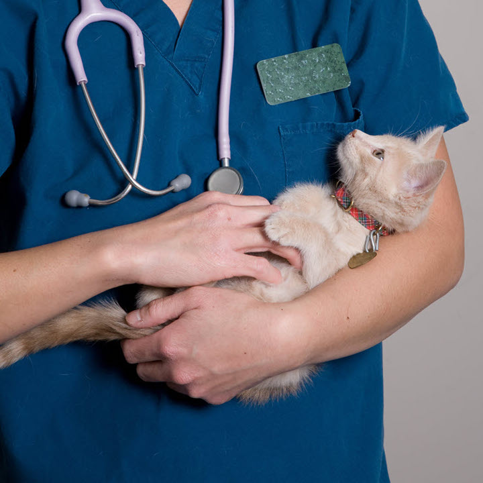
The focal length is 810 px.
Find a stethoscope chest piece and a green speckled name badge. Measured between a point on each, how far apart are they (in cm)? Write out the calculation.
Stethoscope chest piece: pixel (225, 181), depth: about 72.2 cm
Green speckled name badge: pixel (303, 74), depth: about 74.4 cm
Offset in the image plane: about 12.3 cm
Depth offset = 74.4 - 72.2 = 2.2 cm
Straight-line distance = sqrt(offset in the image plane^2 + depth offset^2) = sqrt(12.3^2 + 2.2^2) = 12.5 cm
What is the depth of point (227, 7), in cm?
72.8
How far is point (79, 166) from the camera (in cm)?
70.6
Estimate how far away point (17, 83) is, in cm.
67.8
